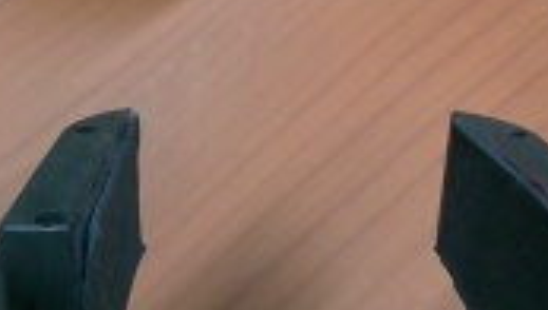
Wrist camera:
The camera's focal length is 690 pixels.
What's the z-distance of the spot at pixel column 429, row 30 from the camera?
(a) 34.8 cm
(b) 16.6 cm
(b)

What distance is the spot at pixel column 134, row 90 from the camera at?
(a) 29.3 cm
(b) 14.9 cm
(b)

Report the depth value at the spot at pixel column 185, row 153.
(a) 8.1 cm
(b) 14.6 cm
(b)

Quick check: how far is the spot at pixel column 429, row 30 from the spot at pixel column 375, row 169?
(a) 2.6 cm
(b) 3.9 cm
(b)

